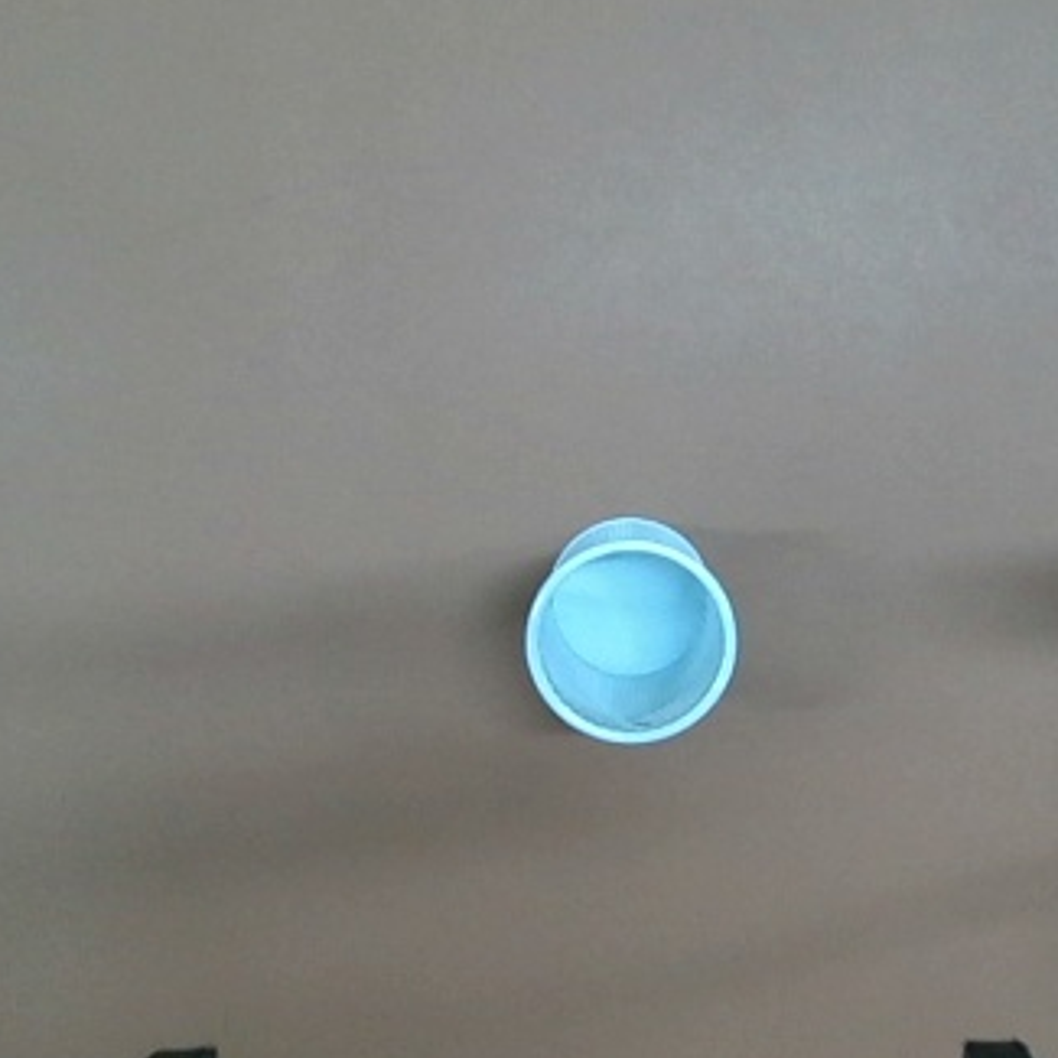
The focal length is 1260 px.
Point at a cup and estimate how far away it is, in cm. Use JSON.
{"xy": [636, 633], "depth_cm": 62.9}
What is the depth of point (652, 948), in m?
0.667
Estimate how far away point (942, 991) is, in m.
0.676
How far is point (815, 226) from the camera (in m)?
0.609
